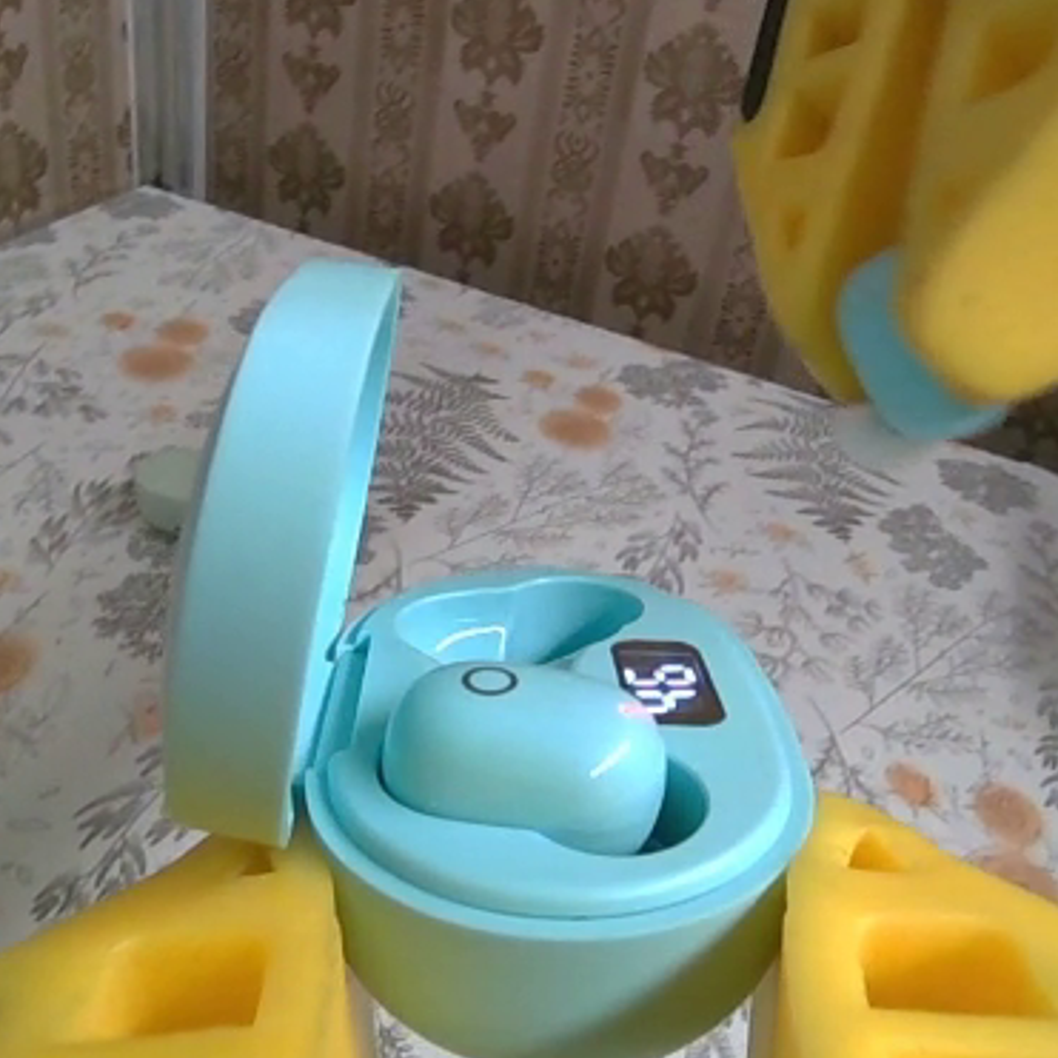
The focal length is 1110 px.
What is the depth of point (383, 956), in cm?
7.3
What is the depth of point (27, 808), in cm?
37.1
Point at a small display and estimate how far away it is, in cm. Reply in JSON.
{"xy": [663, 674], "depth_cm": 9.9}
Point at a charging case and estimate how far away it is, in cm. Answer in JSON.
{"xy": [531, 953], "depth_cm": 7.0}
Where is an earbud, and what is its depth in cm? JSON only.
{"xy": [543, 748], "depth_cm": 7.7}
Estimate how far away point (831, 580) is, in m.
0.552
